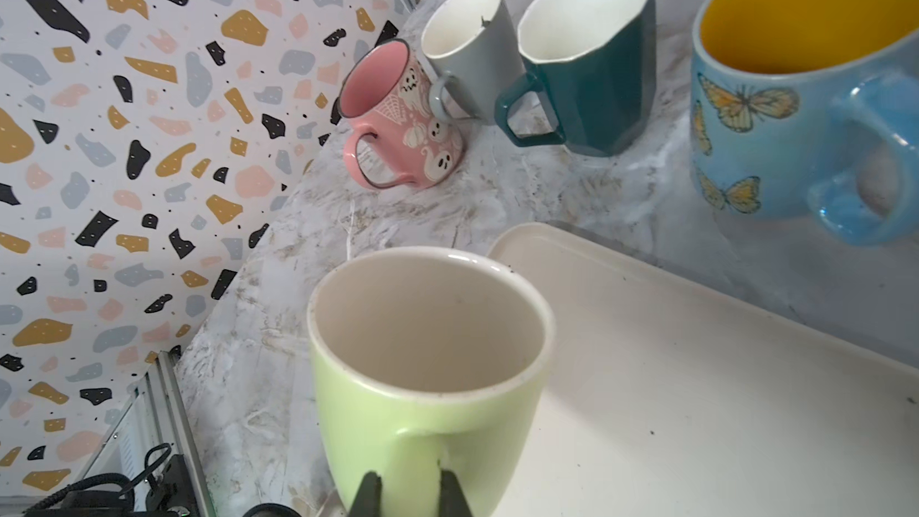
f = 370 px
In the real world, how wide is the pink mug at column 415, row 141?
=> Best guess: 3.6 inches.
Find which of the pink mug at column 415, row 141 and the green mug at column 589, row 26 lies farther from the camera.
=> The pink mug lies farther out.
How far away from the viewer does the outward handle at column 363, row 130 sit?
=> The depth is 13.5 inches.
